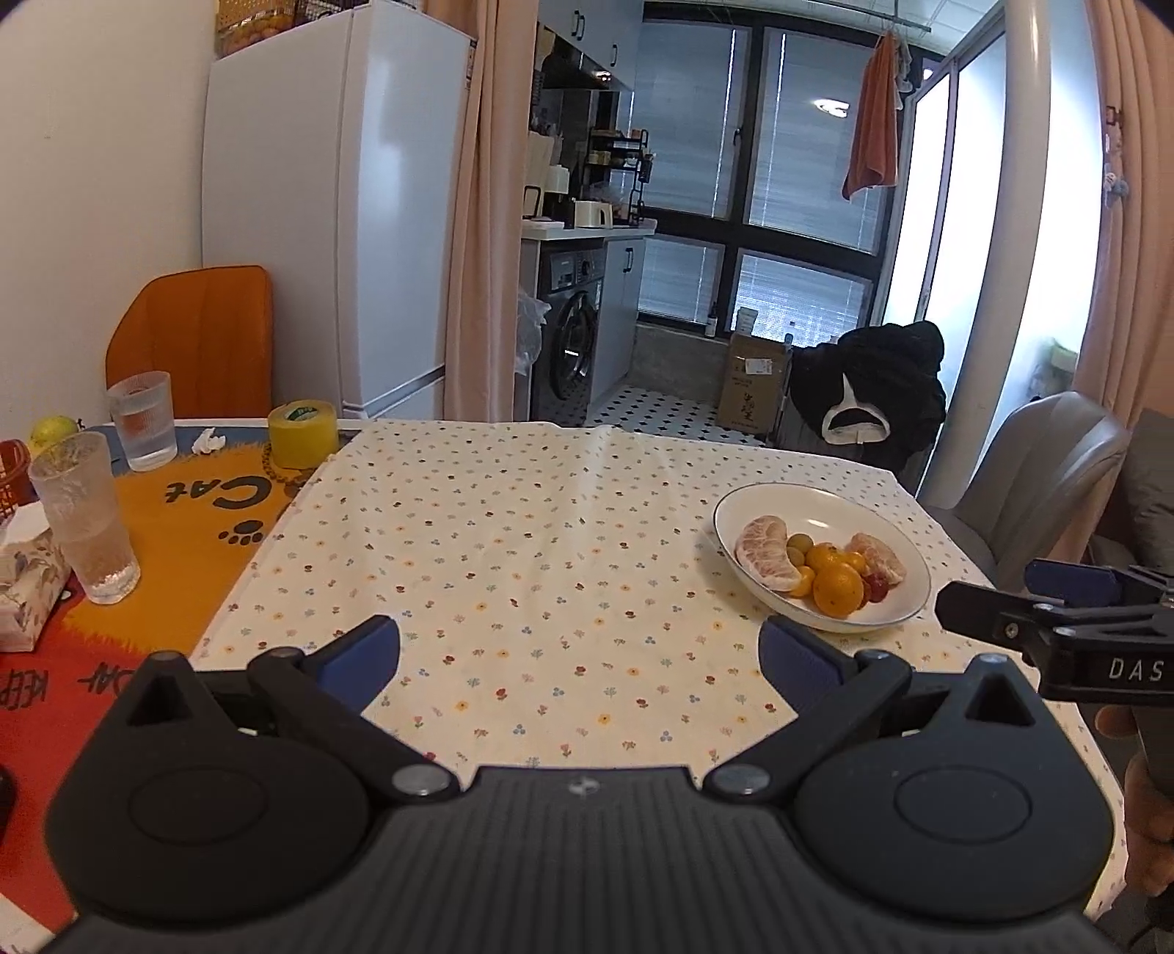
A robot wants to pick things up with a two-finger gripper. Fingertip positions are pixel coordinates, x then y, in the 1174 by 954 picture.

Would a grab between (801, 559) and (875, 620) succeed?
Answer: Yes

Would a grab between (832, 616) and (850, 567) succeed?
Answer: Yes

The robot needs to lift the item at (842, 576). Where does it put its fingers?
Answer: [[812, 566], [866, 611]]

